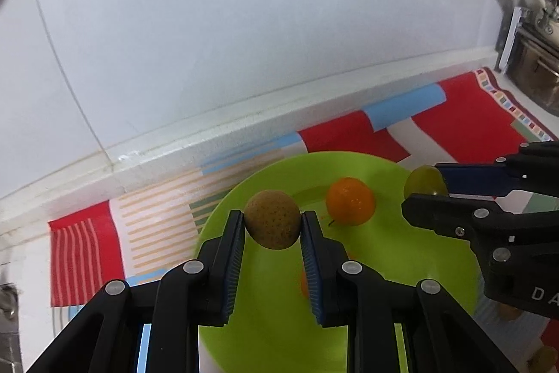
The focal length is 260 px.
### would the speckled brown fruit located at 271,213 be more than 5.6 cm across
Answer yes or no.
No.

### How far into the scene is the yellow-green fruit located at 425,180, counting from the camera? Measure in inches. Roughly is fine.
5 in.

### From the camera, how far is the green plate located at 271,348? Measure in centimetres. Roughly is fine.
13 cm.

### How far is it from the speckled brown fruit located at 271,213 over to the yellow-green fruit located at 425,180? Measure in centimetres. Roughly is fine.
9 cm.

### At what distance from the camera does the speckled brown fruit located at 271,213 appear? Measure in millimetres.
107 mm.

